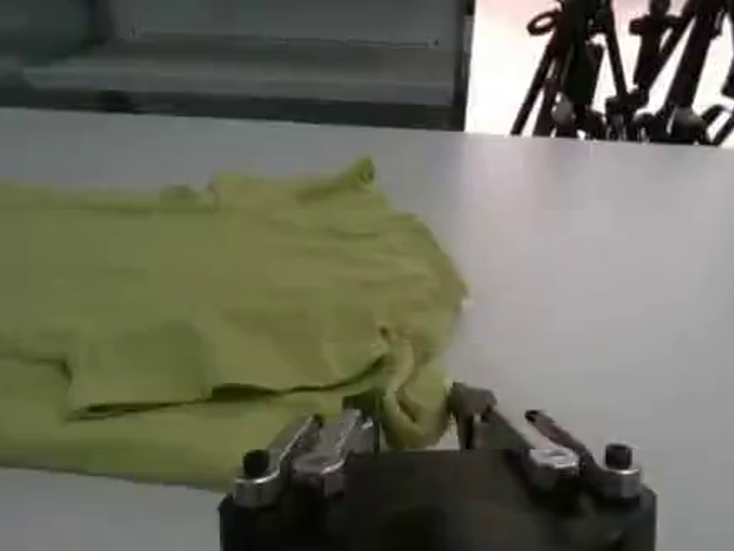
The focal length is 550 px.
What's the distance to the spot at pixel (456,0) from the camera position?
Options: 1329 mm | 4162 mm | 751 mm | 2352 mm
1329 mm
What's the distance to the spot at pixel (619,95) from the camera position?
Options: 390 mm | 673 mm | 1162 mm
1162 mm
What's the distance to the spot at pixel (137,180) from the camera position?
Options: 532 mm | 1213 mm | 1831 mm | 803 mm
532 mm
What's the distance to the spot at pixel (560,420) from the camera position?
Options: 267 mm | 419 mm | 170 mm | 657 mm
267 mm
